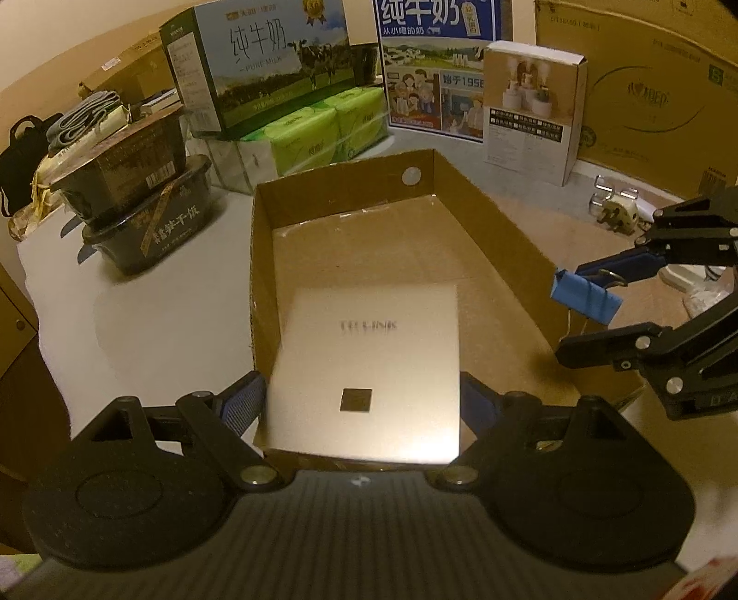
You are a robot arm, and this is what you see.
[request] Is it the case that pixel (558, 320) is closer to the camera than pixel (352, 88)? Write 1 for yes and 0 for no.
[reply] 1
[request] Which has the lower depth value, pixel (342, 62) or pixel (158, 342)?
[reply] pixel (158, 342)
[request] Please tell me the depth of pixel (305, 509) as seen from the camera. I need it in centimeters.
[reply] 4.8
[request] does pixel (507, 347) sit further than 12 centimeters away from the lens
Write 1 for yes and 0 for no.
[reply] 1
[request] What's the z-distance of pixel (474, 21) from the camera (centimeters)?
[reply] 38.0
